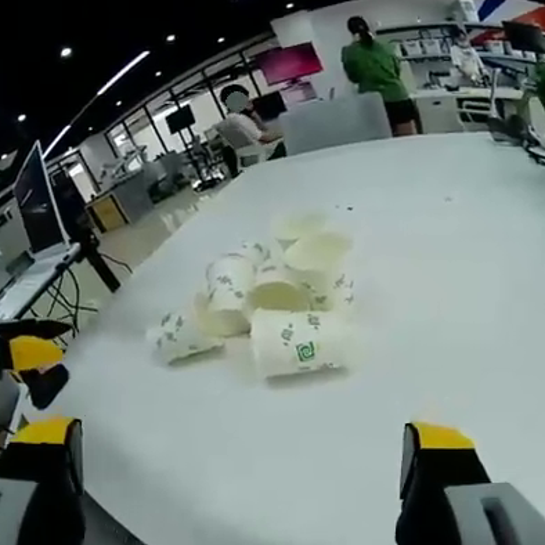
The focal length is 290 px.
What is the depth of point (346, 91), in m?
3.495
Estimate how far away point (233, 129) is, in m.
2.034
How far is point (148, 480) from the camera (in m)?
0.239
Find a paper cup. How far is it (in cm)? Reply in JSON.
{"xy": [292, 343], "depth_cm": 25.0}
